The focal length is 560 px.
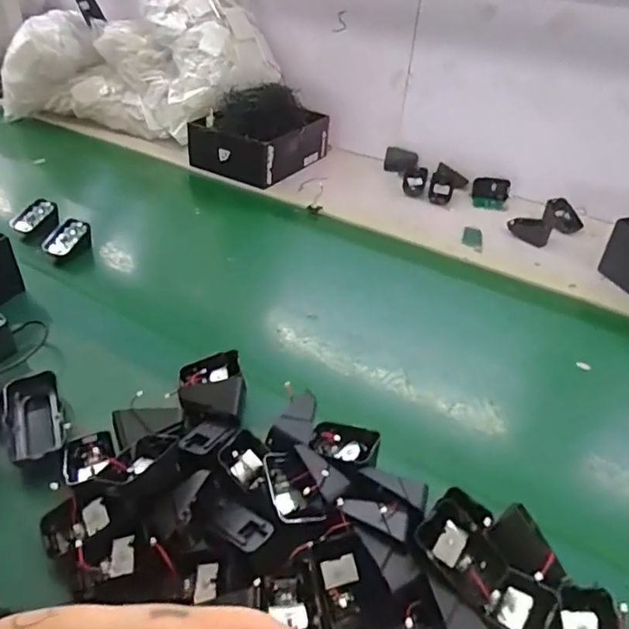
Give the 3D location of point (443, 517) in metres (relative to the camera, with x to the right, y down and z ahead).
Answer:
(0.102, 0.159, 0.454)

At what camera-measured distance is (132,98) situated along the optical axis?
1193 millimetres

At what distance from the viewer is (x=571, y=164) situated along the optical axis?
105.5cm

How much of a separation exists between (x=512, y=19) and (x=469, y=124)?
198mm

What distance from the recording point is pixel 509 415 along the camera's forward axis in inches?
37.84

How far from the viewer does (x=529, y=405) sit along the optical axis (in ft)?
3.100

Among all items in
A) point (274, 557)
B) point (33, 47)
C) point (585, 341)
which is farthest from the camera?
point (33, 47)

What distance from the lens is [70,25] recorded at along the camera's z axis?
125.7 centimetres

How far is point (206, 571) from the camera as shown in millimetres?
455

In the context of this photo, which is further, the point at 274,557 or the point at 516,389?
the point at 516,389

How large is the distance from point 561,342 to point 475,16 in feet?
1.921

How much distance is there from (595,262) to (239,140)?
643mm

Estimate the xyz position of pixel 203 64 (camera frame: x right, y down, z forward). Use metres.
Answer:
(-0.221, -0.503, 1.075)

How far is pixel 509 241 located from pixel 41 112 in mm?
1092

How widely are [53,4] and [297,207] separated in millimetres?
1019

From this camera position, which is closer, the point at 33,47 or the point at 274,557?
the point at 274,557

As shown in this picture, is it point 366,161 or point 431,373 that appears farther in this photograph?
point 366,161

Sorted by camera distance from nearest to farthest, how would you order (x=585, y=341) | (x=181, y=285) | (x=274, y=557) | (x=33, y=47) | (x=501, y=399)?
(x=274, y=557) → (x=585, y=341) → (x=501, y=399) → (x=181, y=285) → (x=33, y=47)

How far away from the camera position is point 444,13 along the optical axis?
0.970 meters

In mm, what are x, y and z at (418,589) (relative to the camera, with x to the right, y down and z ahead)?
(80, 208, 442)

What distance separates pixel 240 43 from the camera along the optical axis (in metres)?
1.082

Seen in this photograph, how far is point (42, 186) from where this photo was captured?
123.3cm

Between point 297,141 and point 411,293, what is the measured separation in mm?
390
